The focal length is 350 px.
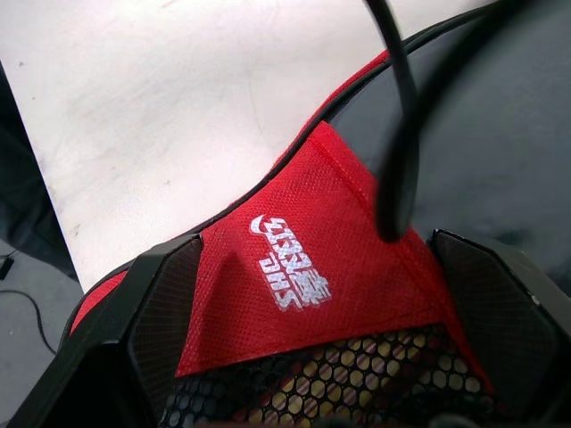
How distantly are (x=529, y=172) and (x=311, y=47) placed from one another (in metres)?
0.105

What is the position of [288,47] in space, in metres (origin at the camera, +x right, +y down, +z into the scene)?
(0.003, -0.079, 0.166)

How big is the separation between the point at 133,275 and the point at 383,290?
0.064 m

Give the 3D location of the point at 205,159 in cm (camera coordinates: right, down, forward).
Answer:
(-3.3, -2.4, 15.4)

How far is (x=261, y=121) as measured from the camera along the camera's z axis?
0.152m

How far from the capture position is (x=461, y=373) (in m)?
0.089

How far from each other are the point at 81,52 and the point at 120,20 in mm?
30

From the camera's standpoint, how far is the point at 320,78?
0.150m

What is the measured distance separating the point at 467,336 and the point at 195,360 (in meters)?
0.072

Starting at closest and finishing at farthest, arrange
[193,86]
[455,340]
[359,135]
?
[455,340] → [359,135] → [193,86]

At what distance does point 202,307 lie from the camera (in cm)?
10.7

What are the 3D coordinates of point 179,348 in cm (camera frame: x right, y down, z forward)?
(-2.4, 3.2, 8.2)

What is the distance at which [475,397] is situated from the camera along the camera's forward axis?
0.086 meters

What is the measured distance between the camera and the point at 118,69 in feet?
0.635

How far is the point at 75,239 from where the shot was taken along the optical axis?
0.510 feet

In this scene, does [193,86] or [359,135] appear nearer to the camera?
[359,135]

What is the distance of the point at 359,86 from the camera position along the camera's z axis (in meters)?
0.135

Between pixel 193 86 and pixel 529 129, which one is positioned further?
pixel 193 86

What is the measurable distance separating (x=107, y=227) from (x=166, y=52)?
0.101m

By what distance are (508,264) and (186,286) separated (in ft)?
0.241

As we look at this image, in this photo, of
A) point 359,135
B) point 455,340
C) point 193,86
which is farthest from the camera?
point 193,86

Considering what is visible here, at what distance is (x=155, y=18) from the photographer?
0.201 m

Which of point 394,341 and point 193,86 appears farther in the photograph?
point 193,86
